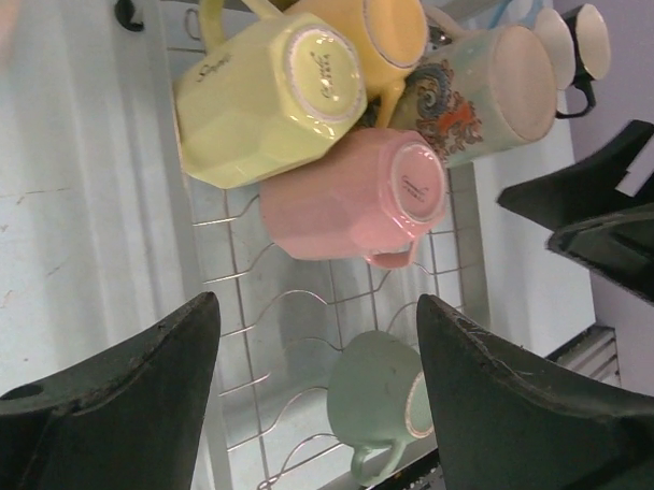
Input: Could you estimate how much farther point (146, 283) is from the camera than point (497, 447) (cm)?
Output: 24 centimeters.
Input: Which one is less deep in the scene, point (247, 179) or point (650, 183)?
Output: Point (247, 179).
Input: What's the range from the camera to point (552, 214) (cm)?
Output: 35 centimeters.
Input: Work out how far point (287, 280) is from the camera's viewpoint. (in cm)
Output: 40 centimeters.
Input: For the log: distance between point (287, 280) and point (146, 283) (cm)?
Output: 12 centimeters.
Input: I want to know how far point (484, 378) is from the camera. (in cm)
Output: 9 centimeters.
